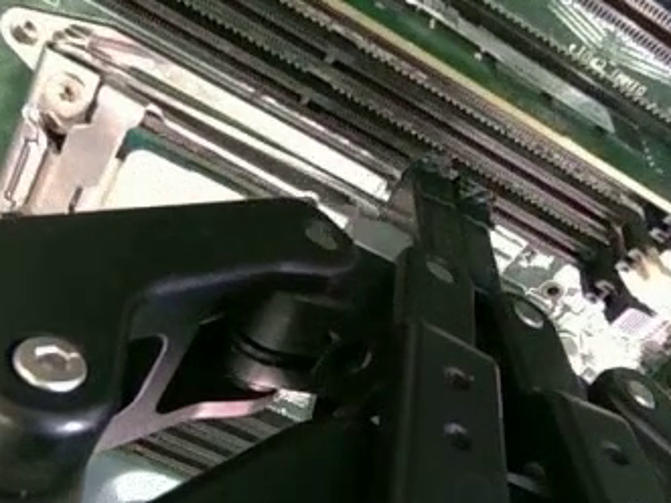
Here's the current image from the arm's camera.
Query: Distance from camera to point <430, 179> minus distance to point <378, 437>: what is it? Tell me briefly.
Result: Close to 70 mm.
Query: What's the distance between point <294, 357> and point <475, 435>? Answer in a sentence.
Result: They're about 33 mm apart.
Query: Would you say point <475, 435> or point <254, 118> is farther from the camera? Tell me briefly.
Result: Farther: point <254, 118>
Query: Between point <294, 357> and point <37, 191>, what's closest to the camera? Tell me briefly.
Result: Point <294, 357>.
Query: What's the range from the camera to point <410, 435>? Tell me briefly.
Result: Looks like 78 mm.
